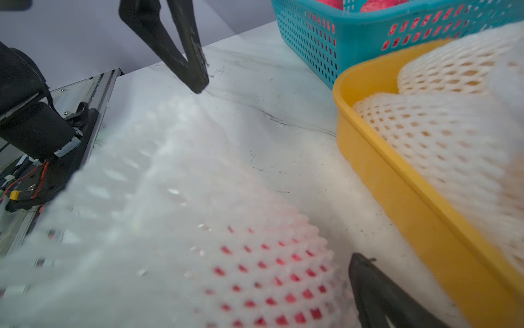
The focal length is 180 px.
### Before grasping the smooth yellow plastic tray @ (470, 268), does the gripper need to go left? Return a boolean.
False

